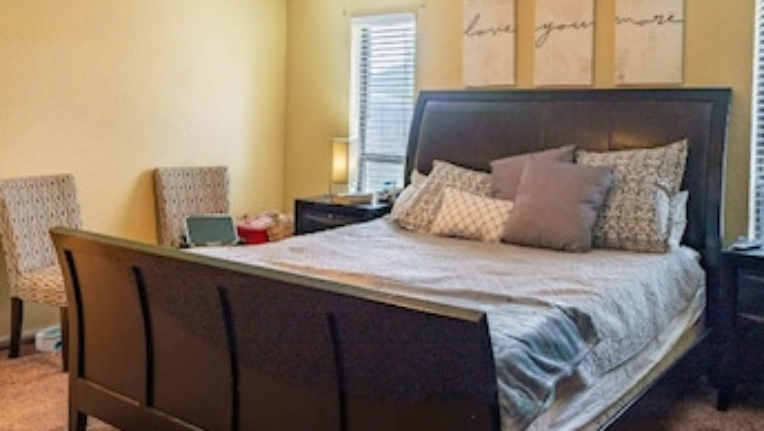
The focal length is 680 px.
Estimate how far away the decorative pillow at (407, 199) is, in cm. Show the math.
Edges: (428, 175), (403, 226)
Real size: about 34.1 cm
Size in pixels = sqrt((428 - 403)^2 + (226 - 175)^2) = 57 px
Depth = focal length * real size / size in pixels = 680 * 34.1 / 57 = 406.8 cm
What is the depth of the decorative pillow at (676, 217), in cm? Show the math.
Edges: (680, 191), (675, 249)
Real size: about 30.0 cm
Size in pixels = sqrt((680 - 675)^2 + (249 - 191)^2) = 58 px
Depth = focal length * real size / size in pixels = 680 * 30.0 / 58 = 351.7 cm
